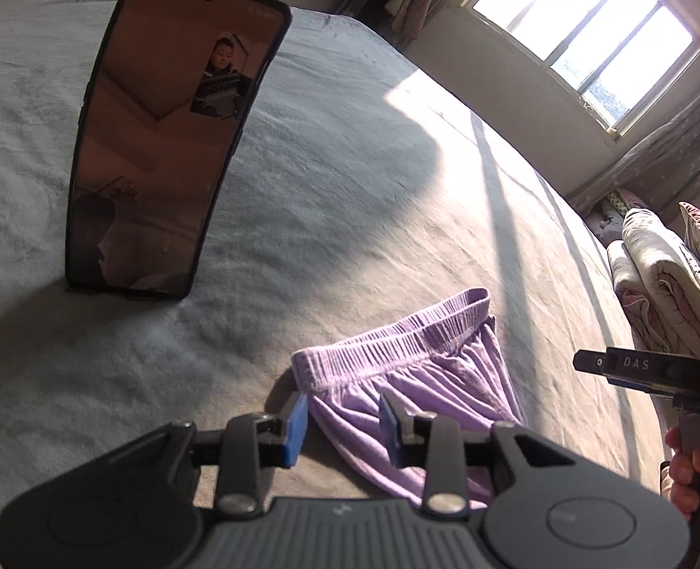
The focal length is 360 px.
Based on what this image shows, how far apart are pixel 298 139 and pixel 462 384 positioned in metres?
0.283

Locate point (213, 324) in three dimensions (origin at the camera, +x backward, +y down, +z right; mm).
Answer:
(-183, 21, -74)

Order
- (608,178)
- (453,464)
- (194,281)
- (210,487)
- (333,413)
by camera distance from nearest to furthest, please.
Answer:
(453,464), (210,487), (333,413), (194,281), (608,178)

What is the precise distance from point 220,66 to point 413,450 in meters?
0.161

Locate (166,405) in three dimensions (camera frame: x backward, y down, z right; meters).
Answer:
(-0.143, 0.054, -0.085)

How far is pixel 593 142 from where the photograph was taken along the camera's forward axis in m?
1.826

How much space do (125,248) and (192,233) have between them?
0.117ft

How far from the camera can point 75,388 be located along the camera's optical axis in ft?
0.402

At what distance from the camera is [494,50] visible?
1.840 meters

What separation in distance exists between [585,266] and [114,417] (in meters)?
0.996

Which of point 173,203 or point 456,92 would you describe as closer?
point 173,203

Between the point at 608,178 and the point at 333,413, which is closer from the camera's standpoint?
the point at 333,413

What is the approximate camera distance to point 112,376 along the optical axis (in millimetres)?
137

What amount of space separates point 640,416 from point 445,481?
0.715 meters

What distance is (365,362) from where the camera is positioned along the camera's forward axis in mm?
210

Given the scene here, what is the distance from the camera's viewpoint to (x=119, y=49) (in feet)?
0.320

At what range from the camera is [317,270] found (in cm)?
24.7

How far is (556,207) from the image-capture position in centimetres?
102.1

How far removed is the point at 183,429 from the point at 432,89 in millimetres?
1257

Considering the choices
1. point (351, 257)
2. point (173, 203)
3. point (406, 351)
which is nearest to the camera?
point (173, 203)

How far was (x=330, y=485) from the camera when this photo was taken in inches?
6.27

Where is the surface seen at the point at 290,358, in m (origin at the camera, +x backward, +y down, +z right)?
(-0.195, 0.041, -0.033)
